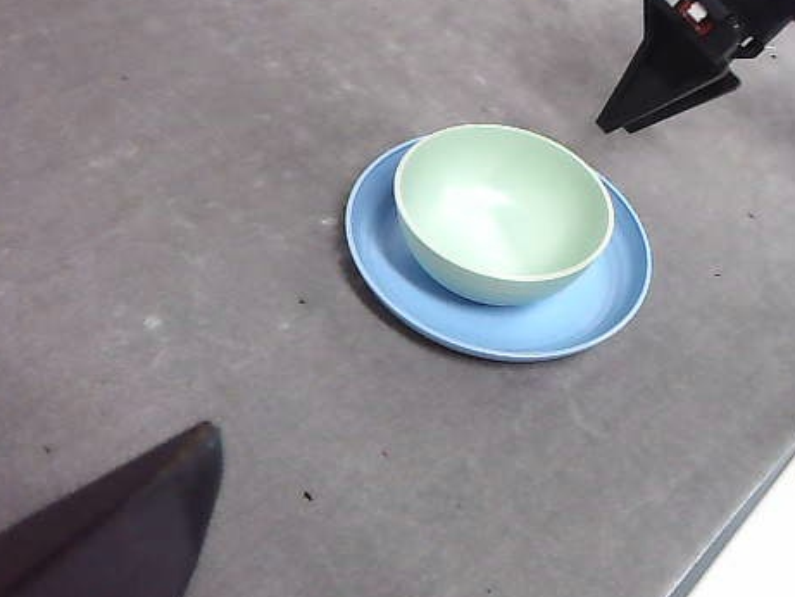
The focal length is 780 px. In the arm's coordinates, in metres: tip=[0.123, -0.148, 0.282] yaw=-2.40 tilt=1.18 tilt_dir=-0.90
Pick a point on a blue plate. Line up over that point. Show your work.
Blue plate: at (606, 314)
Spot straight below the gripper: below the picture
Error right in the picture ≈ 0.101 m
Error up in the picture ≈ 0.263 m
Picture right, in the arm's axes = (cos(yaw), sin(yaw)) = (cos(-2.40), sin(-2.40)) = (-0.737, -0.675)
Picture up, in the arm's axes = (-sin(yaw), cos(yaw)) = (0.675, -0.737)
Move = error right * picture right + error up * picture up = 0.101 * (-0.737, -0.675) + 0.263 * (0.675, -0.737) = (0.103, -0.262) m
Goal = tip + move = (0.123, -0.148) + (0.103, -0.262) = (0.226, -0.410) m
Distance to move = sqrt(0.103^2 + (-0.262)^2) = 0.282 m
Lined up already (within 0.02 m)? 0.282 >= 0.02, so no
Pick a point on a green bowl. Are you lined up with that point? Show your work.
Green bowl: at (504, 213)
Spot straight below the gripper: below the picture
Error right in the picture ≈ 0.035 m
Error up in the picture ≈ 0.348 m
Picture right, in the arm's axes = (cos(yaw), sin(yaw)) = (cos(-2.40), sin(-2.40)) = (-0.737, -0.675)
Picture up, in the arm's axes = (-sin(yaw), cos(yaw)) = (0.675, -0.737)
Move = error right * picture right + error up * picture up = 0.035 * (-0.737, -0.675) + 0.348 * (0.675, -0.737) = (0.209, -0.280) m
Goal = tip + move = (0.123, -0.148) + (0.209, -0.280) = (0.332, -0.428) m
Distance to move = sqrt(0.209^2 + (-0.280)^2) = 0.349 m
Lined up (within 0.02 m)? 0.349 >= 0.02, so no
